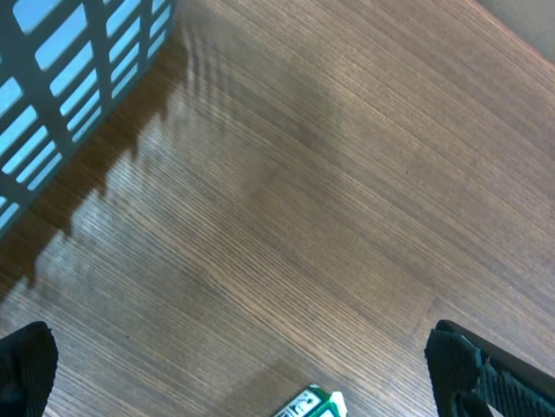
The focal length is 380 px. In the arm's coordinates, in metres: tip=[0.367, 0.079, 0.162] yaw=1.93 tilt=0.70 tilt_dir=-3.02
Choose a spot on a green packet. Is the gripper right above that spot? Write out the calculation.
Green packet: at (313, 399)
Where the gripper would land: (192, 311)
Gap right in the image ≈ 0.081 m
Gap up in the image ≈ -0.056 m
Image right, in the arm's axes = (cos(yaw), sin(yaw)) = (cos(1.93), sin(1.93)) = (-0.352, 0.936)
Image up, in the arm's axes = (-sin(yaw), cos(yaw)) = (-0.936, -0.352)
Move = gap right × image right + gap up × image up = 0.081 × (-0.352, 0.936) + (-0.056) × (-0.936, -0.352) = (0.024, 0.096) m
New position = tip + move = (0.367, 0.079) + (0.024, 0.096) = (0.391, 0.175) m
Distance to move = √(0.024² + 0.096²) = 0.099 m
Lined up (within 0.02 m)? 0.099 ≥ 0.02, so no
